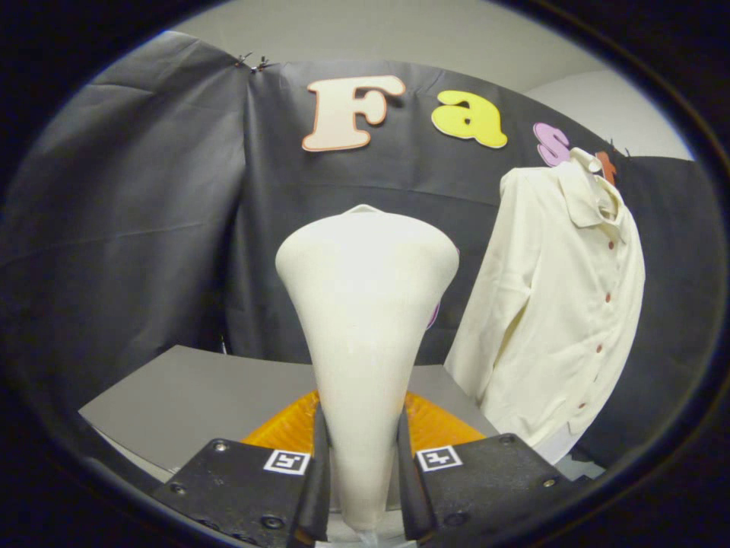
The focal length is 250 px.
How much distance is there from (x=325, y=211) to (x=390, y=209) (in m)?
0.15

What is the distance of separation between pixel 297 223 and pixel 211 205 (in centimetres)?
20.5

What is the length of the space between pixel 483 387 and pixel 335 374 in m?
0.27

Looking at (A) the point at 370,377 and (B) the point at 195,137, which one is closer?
(A) the point at 370,377

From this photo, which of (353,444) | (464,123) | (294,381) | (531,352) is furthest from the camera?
(464,123)

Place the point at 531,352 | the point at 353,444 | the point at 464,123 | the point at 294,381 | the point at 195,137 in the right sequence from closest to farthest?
the point at 353,444 → the point at 531,352 → the point at 294,381 → the point at 195,137 → the point at 464,123

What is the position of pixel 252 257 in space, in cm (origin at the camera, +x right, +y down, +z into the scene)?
(-24.4, -4.3, 50.5)

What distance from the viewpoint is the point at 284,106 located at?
485mm

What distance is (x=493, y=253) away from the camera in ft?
0.97

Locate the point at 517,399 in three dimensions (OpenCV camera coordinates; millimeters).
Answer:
(204, 188, 244)

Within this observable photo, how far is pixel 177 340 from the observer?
36.2 centimetres

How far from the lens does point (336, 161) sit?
0.53 m

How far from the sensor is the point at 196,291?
0.40 m

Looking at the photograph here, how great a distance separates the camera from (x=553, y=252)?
25.0cm

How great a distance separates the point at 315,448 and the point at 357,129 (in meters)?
0.66

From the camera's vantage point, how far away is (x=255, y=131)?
46.5 centimetres

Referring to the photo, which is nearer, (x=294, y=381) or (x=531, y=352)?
(x=531, y=352)

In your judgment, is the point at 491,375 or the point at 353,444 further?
the point at 491,375

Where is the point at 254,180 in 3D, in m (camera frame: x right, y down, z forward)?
(-0.246, -0.242, 0.485)

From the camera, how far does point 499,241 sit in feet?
0.93

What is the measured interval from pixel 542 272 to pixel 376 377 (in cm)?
26.4

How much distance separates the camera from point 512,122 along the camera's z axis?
1.757 feet

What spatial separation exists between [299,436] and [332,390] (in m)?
0.03
